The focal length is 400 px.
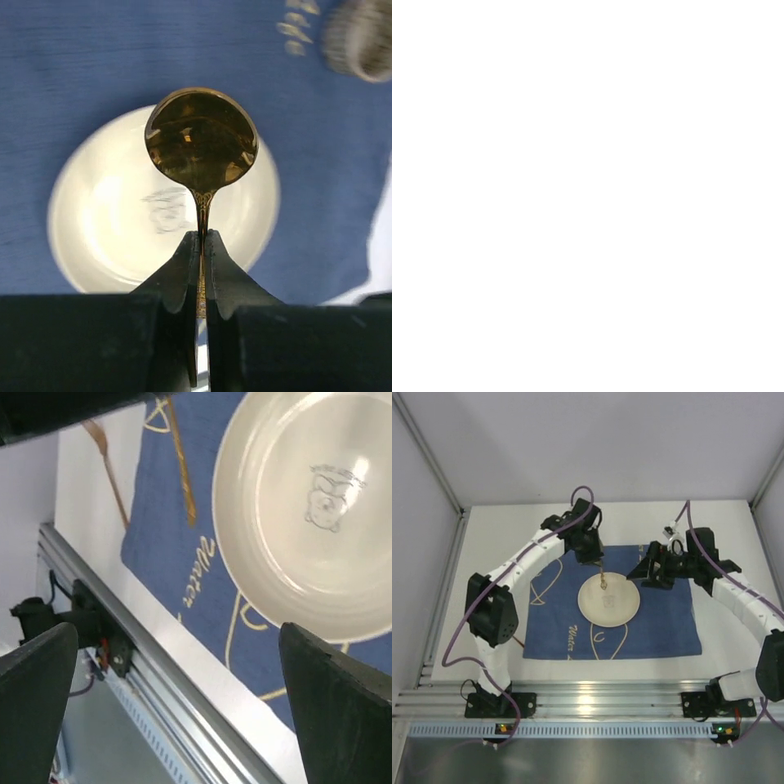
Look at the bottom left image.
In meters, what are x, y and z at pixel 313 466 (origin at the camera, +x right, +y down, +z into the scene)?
(0.085, -0.088, 0.287)

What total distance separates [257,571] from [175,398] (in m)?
0.210

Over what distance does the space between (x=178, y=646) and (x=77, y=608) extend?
247mm

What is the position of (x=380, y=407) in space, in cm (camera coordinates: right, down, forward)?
(11.4, -11.1, 24.2)

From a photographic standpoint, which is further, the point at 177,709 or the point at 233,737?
the point at 177,709

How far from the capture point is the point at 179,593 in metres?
0.446

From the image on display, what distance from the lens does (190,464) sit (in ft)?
1.314

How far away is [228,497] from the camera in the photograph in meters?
0.340

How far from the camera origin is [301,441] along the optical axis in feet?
0.957

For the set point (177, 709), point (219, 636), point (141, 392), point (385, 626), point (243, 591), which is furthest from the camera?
point (177, 709)

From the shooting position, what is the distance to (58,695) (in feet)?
0.412

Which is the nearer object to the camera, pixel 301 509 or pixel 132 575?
pixel 301 509

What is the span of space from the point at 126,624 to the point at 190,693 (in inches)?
5.90

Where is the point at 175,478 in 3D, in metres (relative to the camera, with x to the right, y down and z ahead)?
(-0.022, -0.117, 0.422)

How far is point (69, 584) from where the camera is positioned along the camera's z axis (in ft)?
2.375

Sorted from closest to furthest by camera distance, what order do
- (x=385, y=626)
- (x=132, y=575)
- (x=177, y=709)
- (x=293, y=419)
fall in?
(x=385, y=626) < (x=293, y=419) < (x=177, y=709) < (x=132, y=575)

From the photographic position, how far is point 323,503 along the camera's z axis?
28.6 centimetres

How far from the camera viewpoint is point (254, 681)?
37.0 cm

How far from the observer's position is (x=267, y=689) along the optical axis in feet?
1.172

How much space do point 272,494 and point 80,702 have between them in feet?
1.996

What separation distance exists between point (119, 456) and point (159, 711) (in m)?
0.342

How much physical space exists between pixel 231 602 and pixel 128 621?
0.731 ft

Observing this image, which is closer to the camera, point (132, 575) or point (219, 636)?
point (219, 636)
